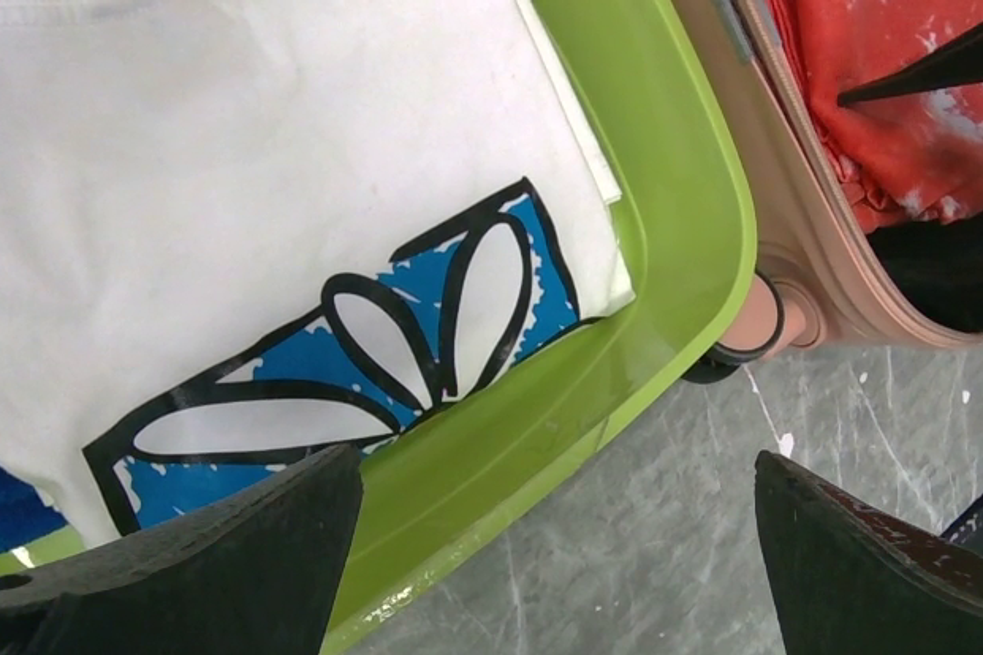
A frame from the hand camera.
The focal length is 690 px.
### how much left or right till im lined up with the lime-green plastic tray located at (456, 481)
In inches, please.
left by 1.9 inches

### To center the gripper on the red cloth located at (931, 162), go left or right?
right

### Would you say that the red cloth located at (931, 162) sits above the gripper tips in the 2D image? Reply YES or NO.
YES

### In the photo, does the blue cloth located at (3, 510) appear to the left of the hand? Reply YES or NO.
YES

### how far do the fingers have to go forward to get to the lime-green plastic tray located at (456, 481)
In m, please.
approximately 0.069 meters

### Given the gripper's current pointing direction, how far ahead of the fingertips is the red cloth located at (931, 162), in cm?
approximately 22.4 centimeters

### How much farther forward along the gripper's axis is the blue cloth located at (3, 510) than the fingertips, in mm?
approximately 31 millimeters

